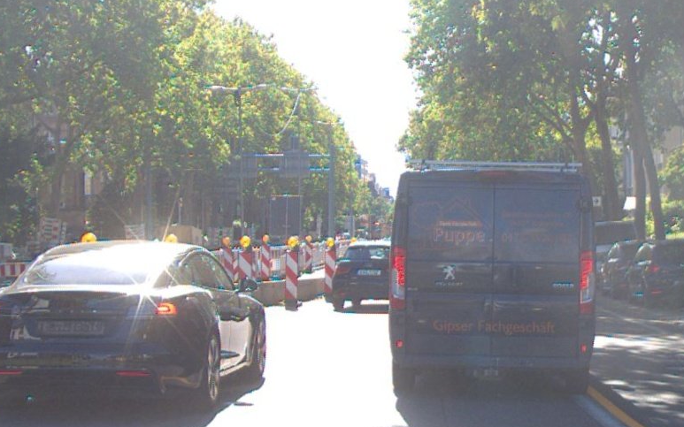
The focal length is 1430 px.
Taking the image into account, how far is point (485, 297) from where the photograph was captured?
13398mm

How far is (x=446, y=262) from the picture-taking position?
13.5 meters

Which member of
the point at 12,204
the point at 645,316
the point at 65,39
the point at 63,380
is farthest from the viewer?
the point at 12,204

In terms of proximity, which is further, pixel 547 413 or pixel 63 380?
pixel 547 413

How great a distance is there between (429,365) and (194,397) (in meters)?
2.47

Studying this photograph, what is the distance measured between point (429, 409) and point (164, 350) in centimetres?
266

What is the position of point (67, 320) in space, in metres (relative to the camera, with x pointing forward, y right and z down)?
(11.60, -2.17, 0.81)

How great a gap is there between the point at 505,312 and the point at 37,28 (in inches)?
1845

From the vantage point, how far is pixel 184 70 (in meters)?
72.8

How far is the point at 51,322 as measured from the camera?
11.6 metres

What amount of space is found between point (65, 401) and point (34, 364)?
0.49 meters

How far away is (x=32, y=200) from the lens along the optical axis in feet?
267

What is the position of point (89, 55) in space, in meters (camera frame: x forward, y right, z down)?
(61.64, -10.59, -6.35)

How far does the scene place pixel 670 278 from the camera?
3118 cm

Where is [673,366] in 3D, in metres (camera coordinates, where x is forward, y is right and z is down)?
(17.49, 4.12, 1.82)

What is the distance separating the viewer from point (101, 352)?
1158 centimetres

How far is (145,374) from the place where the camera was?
1144cm

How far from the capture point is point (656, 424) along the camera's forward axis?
12.2m

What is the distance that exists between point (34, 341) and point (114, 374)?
69cm

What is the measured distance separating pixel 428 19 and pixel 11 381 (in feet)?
183

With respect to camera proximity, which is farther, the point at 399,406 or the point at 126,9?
the point at 126,9

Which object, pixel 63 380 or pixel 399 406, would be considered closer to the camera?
pixel 63 380

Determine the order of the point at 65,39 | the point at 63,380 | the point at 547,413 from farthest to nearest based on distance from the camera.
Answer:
the point at 65,39, the point at 547,413, the point at 63,380
